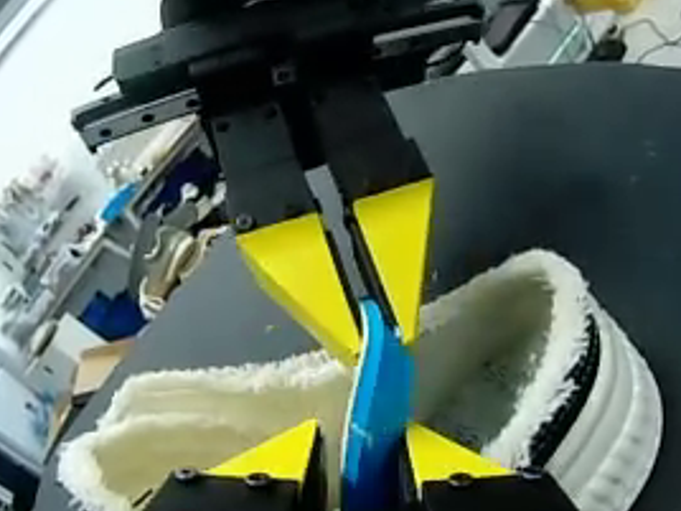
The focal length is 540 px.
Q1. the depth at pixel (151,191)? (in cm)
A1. 419.0

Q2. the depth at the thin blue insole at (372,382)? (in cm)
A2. 10.0

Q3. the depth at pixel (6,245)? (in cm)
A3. 425.8

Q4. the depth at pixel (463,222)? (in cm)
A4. 26.5

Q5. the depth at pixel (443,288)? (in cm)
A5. 24.4

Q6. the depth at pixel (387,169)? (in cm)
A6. 13.3

